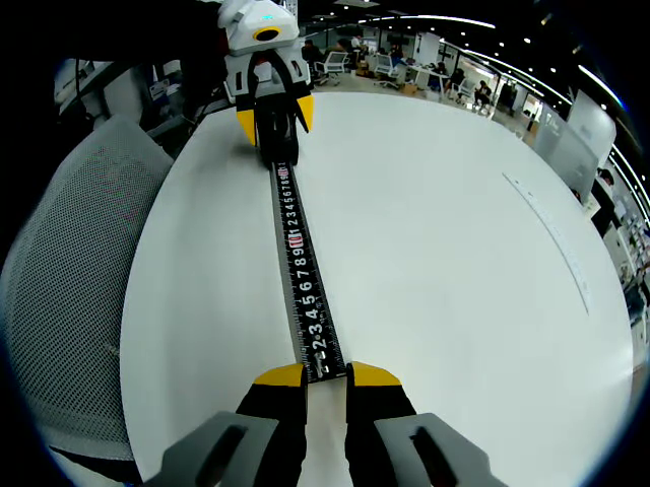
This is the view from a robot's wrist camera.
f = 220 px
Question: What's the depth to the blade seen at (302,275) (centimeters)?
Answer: 15.4 centimeters.

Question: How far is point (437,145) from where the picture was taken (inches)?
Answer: 11.4 inches.

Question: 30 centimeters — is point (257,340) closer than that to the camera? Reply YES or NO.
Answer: YES.

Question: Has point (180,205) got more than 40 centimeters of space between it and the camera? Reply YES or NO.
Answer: NO.

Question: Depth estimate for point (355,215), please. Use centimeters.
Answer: 19.5 centimeters.

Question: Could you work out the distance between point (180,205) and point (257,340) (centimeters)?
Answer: 18.8 centimeters.

